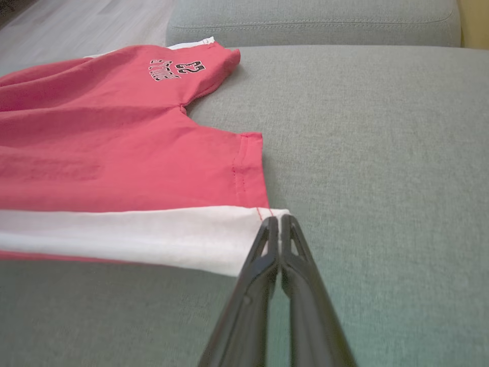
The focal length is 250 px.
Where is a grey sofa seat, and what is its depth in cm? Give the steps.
Position in the image: (245, 22)
Opposite edges: (168, 23), (459, 23)
Apparent size = 459 - 168 = 291 px
Actual size ≈ 52.4 cm
Distance from the camera = focal length * actual size / apparent size = 250 * 52.4 / 291 = 45.0 cm
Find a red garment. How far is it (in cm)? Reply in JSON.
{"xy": [78, 139], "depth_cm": 21.5}
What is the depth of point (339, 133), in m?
0.22
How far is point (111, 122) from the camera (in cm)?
22.2
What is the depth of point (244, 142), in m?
0.20
